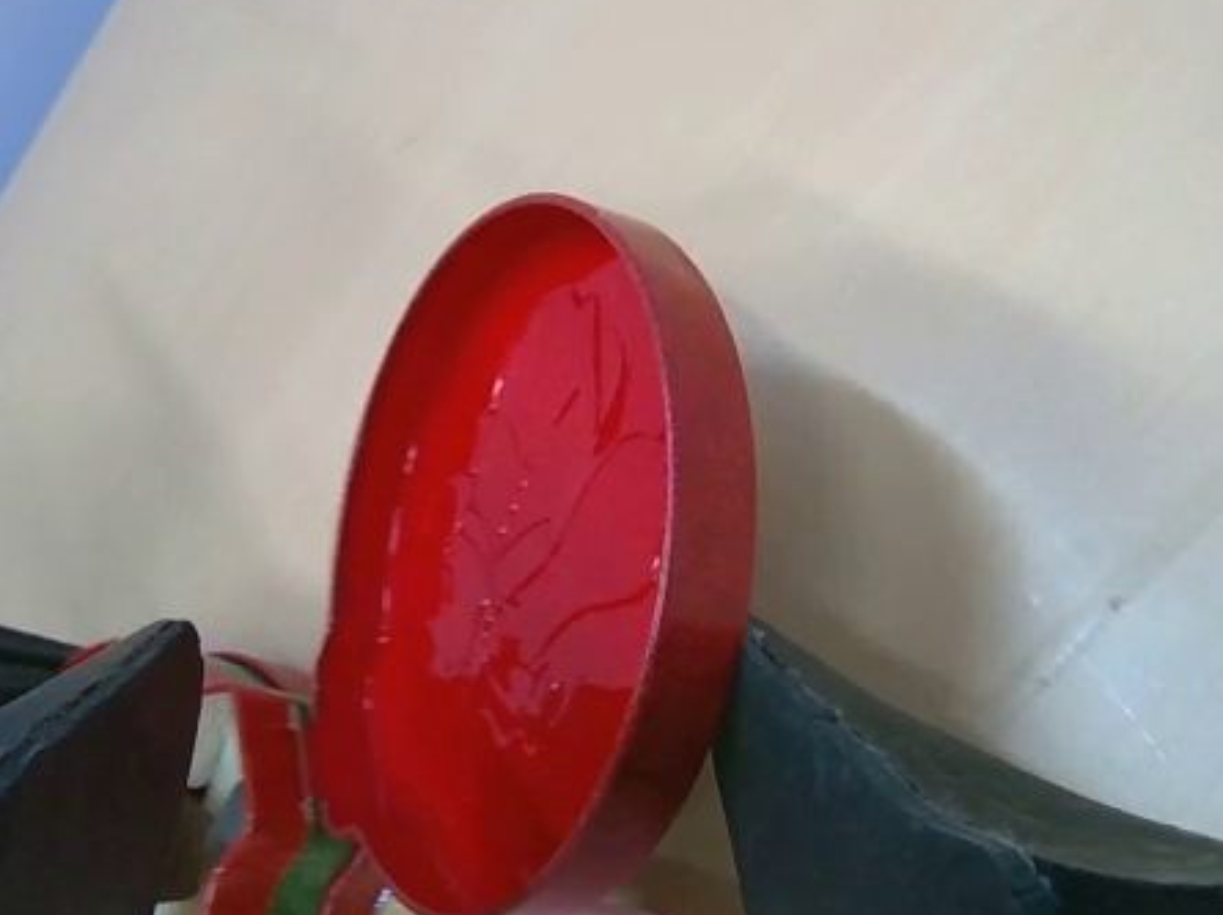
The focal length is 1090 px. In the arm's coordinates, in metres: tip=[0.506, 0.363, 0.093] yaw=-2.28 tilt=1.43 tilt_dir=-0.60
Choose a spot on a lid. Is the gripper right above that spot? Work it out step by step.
Lid: at (542, 583)
Where the gripper would land: (557, 683)
Gap right in the image: about -0.003 m
Gap up in the image: about 0.019 m
Image right, in the arm's axes = (cos(yaw), sin(yaw)) = (cos(-2.28), sin(-2.28)) = (-0.651, -0.759)
Image up, in the arm's axes = (-sin(yaw), cos(yaw)) = (0.759, -0.651)
Move = gap right * image right + gap up * image up = -0.003 * (-0.651, -0.759) + 0.019 * (0.759, -0.651) = (0.016, -0.010) m
Target = tip + move = (0.506, 0.363) + (0.016, -0.010) = (0.522, 0.353) m
Distance to move = sqrt(0.016^2 + (-0.010)^2) = 0.019 m
Lined up (within 0.02 m)? 0.019 < 0.02, so yes
